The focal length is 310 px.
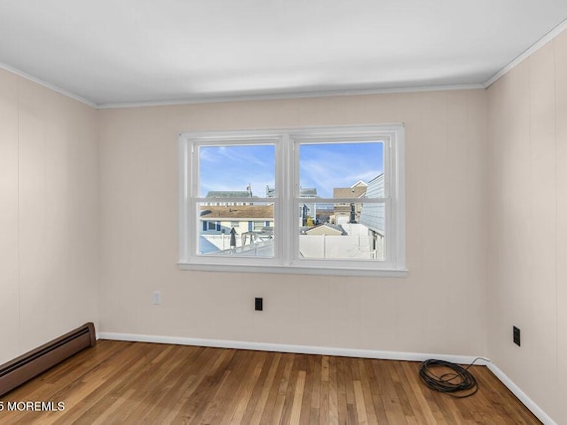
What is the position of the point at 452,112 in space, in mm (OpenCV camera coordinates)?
(1452, -854, 2681)

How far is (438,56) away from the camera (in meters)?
2.18

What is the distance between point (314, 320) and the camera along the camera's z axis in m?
2.88

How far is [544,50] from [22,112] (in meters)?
3.72

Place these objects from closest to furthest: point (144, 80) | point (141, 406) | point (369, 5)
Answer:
point (369, 5) → point (141, 406) → point (144, 80)

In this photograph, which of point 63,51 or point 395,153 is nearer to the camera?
point 63,51

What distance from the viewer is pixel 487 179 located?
104 inches

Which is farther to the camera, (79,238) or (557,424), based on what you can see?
(79,238)

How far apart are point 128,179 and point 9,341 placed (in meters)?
1.60

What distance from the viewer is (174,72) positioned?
8.05ft

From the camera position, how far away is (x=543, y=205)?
1.97 metres

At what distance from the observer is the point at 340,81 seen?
102 inches

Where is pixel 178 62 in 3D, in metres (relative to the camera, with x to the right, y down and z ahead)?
(-0.76, -1.09, 2.28)

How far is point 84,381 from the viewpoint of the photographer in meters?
2.43

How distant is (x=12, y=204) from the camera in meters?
2.40

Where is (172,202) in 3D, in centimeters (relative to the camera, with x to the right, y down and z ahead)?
(-109, -10, 309)

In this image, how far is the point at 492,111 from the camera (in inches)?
100

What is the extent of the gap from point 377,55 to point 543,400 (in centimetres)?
249

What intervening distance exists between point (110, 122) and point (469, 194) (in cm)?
347

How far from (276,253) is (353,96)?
1.62 metres

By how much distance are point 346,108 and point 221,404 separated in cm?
255

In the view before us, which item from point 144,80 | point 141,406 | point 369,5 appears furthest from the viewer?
point 144,80

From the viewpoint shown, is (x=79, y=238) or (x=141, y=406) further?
(x=79, y=238)
